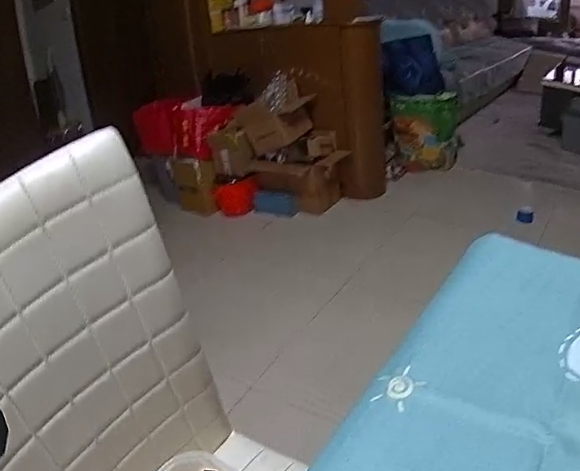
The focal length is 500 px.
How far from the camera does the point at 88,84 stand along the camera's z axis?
3330 mm

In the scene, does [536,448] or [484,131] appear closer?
[536,448]

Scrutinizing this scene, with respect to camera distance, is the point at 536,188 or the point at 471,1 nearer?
the point at 536,188

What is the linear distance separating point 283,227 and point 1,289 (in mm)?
1876

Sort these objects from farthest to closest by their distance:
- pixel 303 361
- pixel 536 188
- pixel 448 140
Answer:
pixel 448 140, pixel 536 188, pixel 303 361

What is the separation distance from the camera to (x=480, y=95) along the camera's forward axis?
3421mm

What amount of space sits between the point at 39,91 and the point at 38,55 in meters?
0.306

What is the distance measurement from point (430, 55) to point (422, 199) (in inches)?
34.48

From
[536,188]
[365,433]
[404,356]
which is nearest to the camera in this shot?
[365,433]

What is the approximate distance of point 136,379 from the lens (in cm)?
61.0

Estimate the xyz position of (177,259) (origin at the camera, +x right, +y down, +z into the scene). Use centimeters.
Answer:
(-50.8, 9.5, 223.5)

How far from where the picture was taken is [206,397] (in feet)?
2.322

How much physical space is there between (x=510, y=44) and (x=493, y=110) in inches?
51.49

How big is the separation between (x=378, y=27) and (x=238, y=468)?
1.976 m

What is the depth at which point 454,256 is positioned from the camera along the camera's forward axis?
1932mm

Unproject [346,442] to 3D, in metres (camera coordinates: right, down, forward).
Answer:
(0.041, 0.162, 0.371)

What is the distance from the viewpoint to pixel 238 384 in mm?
1509

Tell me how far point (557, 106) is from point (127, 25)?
9.761 feet

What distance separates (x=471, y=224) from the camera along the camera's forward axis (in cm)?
213.7

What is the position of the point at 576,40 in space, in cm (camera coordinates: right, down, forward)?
(292.0, -230.8, 458.3)

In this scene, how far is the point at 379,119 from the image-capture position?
2336mm

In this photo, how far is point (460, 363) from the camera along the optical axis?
1.379ft

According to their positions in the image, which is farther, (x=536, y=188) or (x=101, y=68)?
(x=101, y=68)
